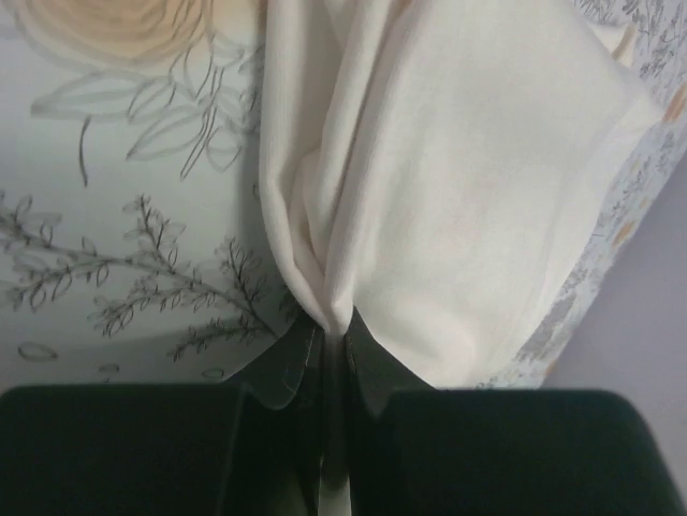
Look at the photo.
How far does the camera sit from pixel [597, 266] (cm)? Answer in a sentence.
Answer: Its depth is about 52.3 centimetres.
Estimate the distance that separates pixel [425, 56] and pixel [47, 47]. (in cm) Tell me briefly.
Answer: About 7.9 centimetres, straight-line.
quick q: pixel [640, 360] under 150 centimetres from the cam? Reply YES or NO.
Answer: YES.
